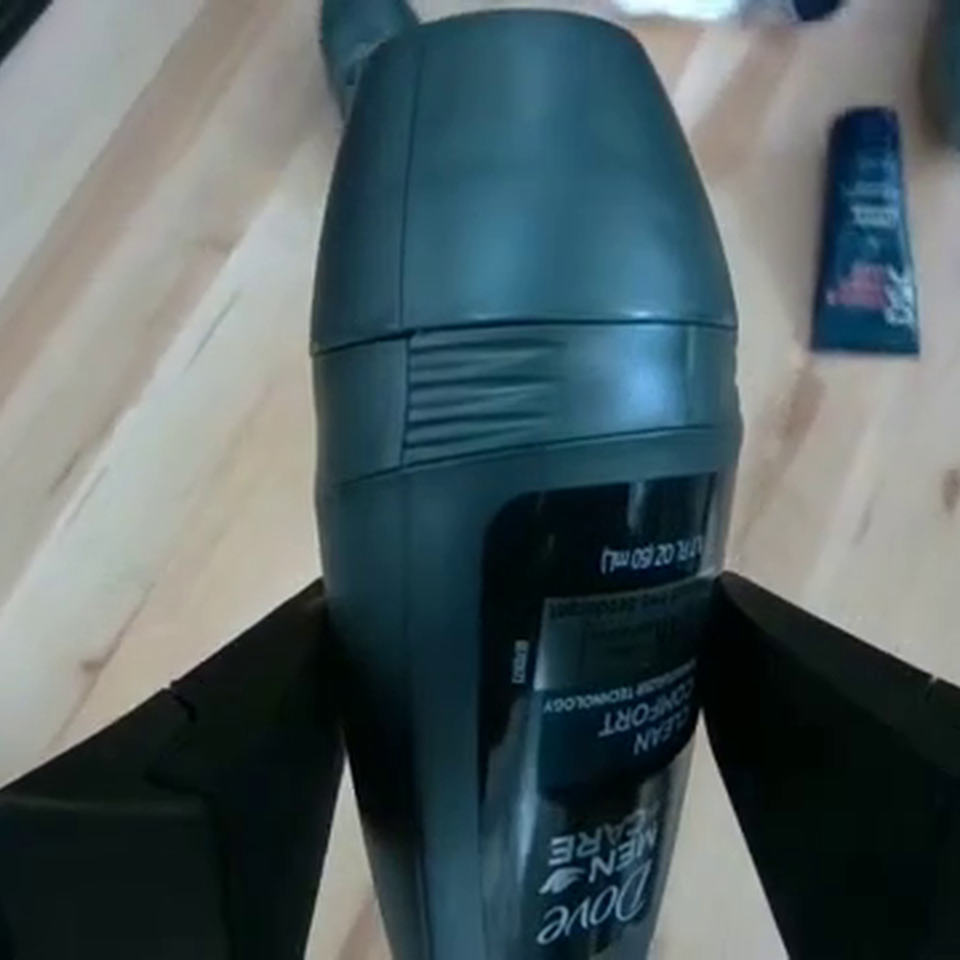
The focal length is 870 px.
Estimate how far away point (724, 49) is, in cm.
40.1
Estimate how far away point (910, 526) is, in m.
0.337
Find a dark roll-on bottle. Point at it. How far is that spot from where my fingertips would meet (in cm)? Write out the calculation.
Where the fingertips would meet: pixel (541, 621), depth ≈ 10.9 cm
Dark roll-on bottle: pixel (524, 297), depth ≈ 7.8 cm
Ahead = object depth - fingertip depth = 7.8 - 10.9 = -3.1 cm
Right of the fingertips ≈ -0.5 cm
Down from the fingertips ≈ -3.4 cm
Straight-line distance = √(ahead² + right² + down²) = √((-3.1)² + (-0.5)² + (-3.4)²) = 4.6 cm
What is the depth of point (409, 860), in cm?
8.9
